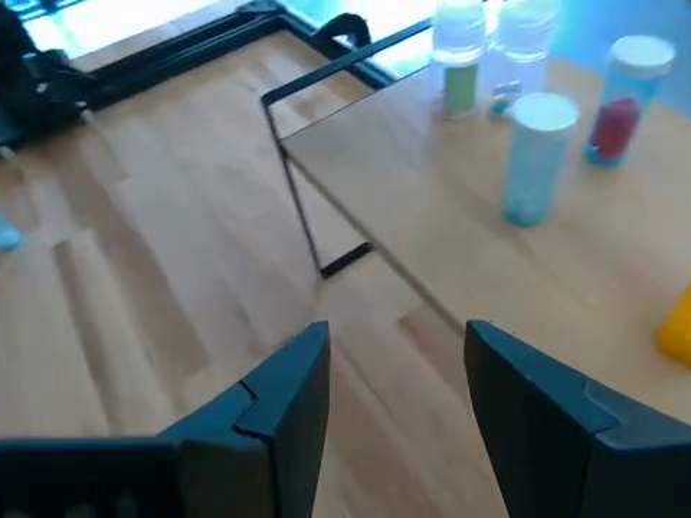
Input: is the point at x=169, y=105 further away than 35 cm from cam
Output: yes
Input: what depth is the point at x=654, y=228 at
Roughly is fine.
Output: 22 cm
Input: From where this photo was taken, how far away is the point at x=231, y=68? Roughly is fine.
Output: 67 cm
